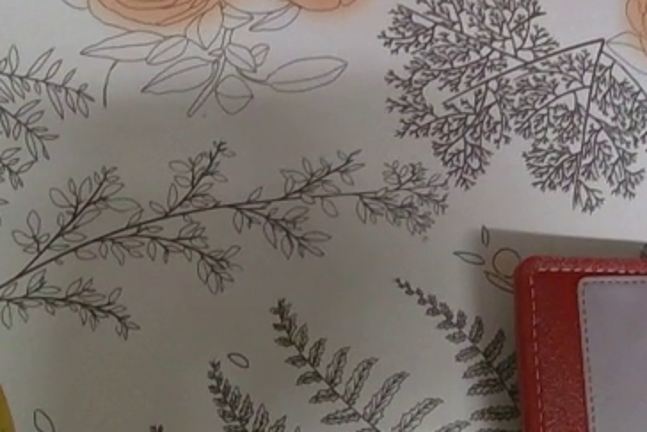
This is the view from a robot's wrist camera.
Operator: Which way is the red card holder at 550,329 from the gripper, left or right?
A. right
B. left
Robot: A
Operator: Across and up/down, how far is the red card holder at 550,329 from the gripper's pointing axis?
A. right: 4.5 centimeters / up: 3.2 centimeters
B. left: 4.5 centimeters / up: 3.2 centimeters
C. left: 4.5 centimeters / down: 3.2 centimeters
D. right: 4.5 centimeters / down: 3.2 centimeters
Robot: D
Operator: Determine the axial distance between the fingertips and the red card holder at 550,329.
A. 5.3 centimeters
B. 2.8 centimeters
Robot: A
